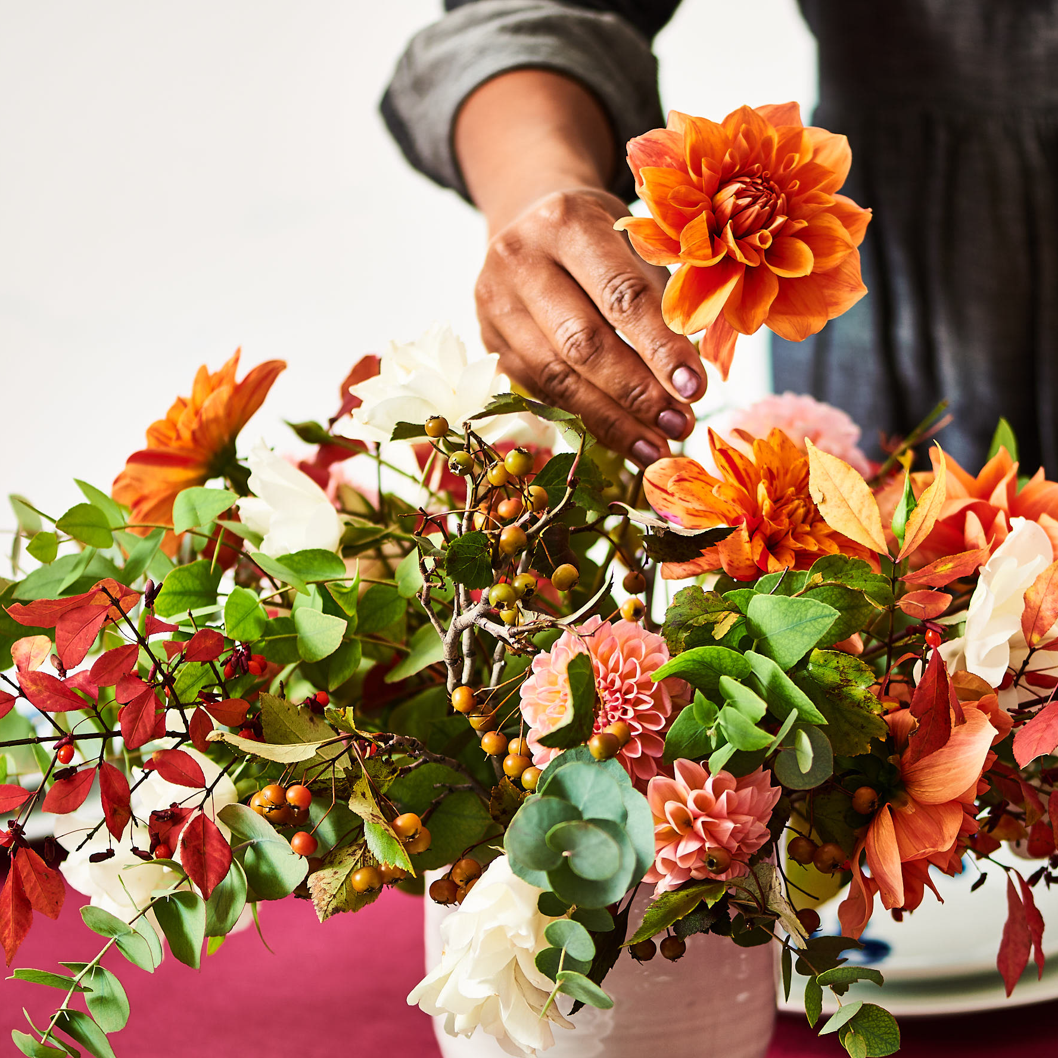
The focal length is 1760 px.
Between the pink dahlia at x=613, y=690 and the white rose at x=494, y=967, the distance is 4.9 inches.
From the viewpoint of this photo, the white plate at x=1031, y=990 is 39.6 inches away.
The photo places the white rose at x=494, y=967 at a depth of 27.5 inches.
